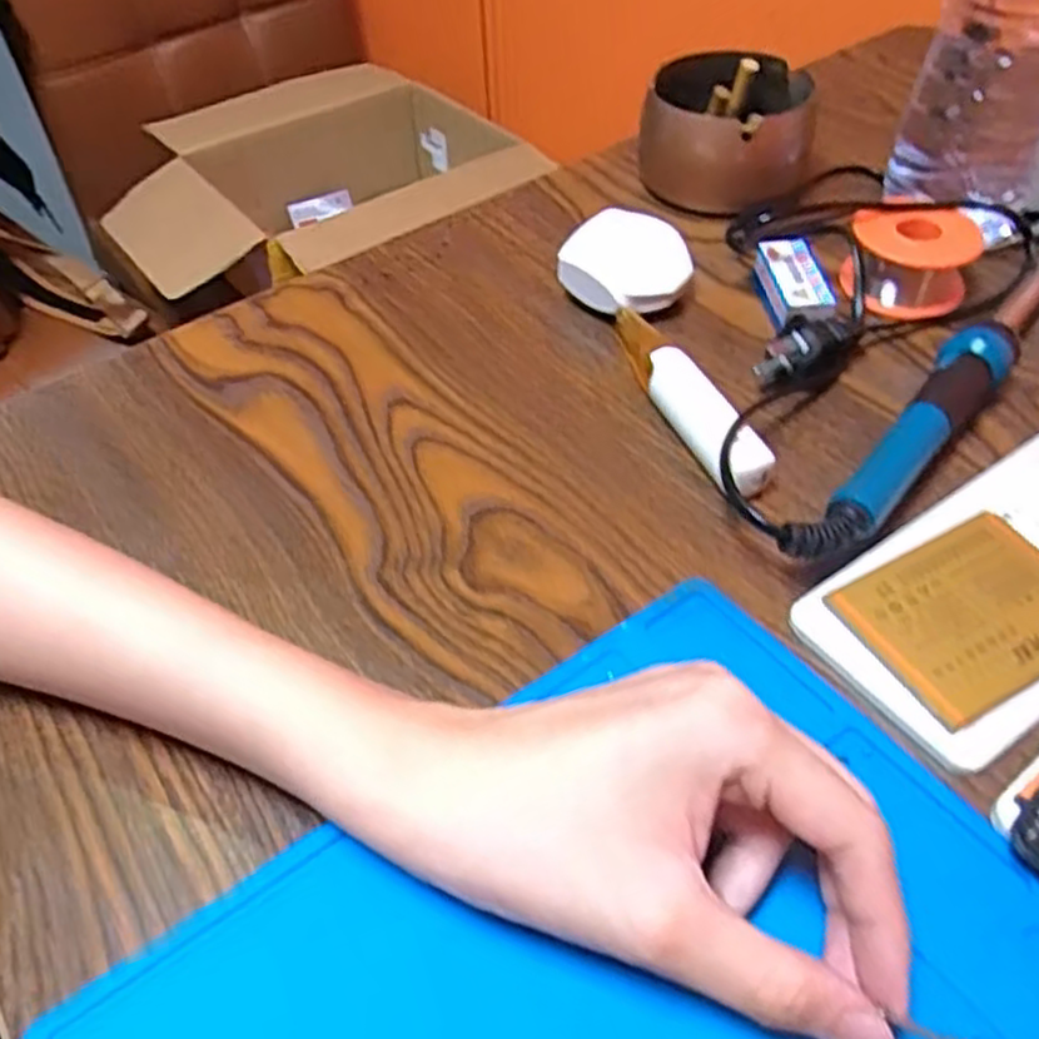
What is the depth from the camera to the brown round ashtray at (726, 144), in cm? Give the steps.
Edge pixels: (637, 134), (813, 133)
True size parallel to the image plane ≈ 9.1 cm
Size in pixels = √((813 - 637)² + (134 - 133)²) = 176 px
Focal length ≈ 910 px
Distance = focal length × true size / size in pixels = 910 × 9.1 / 176 = 47.1 cm
